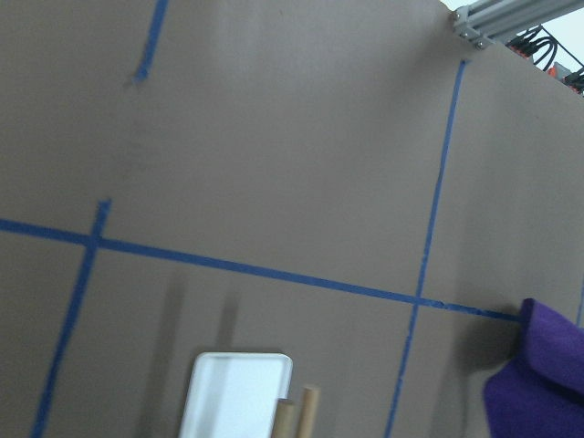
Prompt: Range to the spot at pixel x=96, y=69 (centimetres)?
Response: 35.7 centimetres, roughly.

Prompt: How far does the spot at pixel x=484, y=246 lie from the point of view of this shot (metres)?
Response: It's roughly 0.629 metres from the lens.

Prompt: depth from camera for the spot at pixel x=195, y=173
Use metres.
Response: Roughly 0.408 metres from the viewpoint.

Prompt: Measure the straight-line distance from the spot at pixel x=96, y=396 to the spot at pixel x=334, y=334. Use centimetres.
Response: That's roughly 26.3 centimetres.

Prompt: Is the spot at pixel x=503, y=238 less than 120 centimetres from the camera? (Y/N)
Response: Y

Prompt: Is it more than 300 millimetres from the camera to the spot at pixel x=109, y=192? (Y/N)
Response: Y

